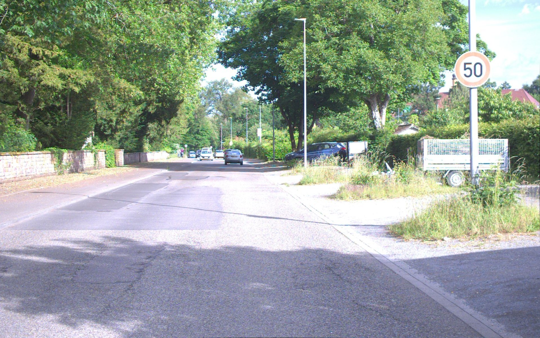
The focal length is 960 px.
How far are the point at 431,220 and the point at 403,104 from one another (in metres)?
51.7

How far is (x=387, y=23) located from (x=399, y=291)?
45115 millimetres

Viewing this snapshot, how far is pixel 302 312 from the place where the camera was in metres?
7.94

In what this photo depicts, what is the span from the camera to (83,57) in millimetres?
45196

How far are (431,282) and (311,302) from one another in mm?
2025

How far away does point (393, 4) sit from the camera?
5533 centimetres

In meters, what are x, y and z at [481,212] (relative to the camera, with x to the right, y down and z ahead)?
(3.32, 0.72, 15.00)

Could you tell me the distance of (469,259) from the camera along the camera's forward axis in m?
11.6

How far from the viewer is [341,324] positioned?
745 centimetres

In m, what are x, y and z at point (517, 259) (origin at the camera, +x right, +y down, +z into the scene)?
(2.91, 1.09, 11.25)

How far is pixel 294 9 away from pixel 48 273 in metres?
53.4

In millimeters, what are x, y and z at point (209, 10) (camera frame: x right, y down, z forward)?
(-2760, -7242, 45454)

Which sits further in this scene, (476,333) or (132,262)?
(132,262)

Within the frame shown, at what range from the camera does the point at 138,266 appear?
1078cm

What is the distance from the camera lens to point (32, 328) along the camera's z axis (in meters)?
7.19

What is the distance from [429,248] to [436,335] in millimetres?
6013

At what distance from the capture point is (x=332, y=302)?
8.46 m

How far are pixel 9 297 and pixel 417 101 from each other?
5894cm

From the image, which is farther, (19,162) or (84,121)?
(84,121)

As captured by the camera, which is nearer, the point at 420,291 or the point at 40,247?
the point at 420,291

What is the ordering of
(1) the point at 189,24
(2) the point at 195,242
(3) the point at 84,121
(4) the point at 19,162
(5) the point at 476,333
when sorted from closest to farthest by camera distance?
(5) the point at 476,333 < (2) the point at 195,242 < (4) the point at 19,162 < (1) the point at 189,24 < (3) the point at 84,121

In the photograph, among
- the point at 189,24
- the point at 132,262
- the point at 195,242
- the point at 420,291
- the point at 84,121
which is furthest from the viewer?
the point at 84,121

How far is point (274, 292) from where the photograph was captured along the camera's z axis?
29.7 feet
